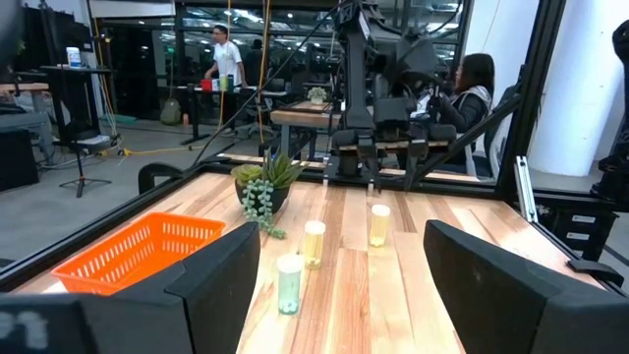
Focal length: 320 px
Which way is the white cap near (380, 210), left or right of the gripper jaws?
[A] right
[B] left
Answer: [A] right
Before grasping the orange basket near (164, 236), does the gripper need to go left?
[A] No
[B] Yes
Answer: [B] Yes
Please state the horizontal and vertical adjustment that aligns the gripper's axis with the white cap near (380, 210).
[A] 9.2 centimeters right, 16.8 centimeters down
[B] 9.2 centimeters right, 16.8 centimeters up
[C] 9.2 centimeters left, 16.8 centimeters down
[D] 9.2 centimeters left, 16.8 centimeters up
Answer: [A] 9.2 centimeters right, 16.8 centimeters down
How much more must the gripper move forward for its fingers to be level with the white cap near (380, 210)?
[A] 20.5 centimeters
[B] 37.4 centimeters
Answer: [B] 37.4 centimeters
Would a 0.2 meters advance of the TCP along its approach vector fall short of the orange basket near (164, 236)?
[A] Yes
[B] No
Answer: [A] Yes
